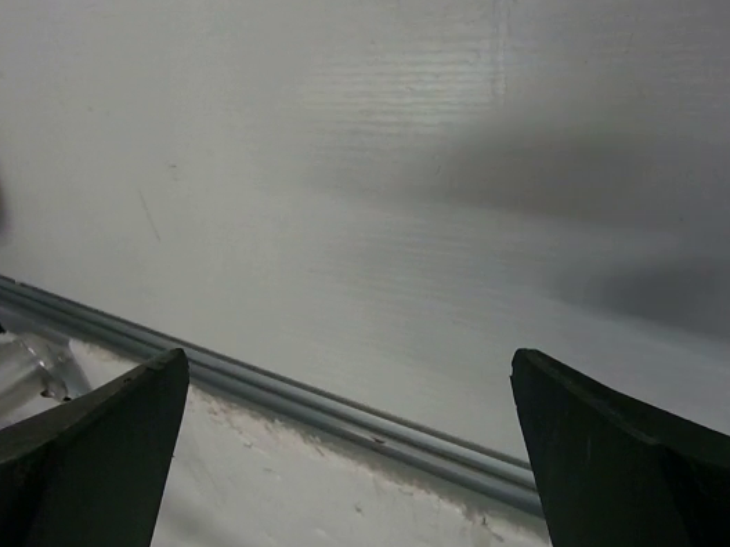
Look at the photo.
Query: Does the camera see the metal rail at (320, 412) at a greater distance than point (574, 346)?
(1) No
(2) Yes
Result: (2) Yes
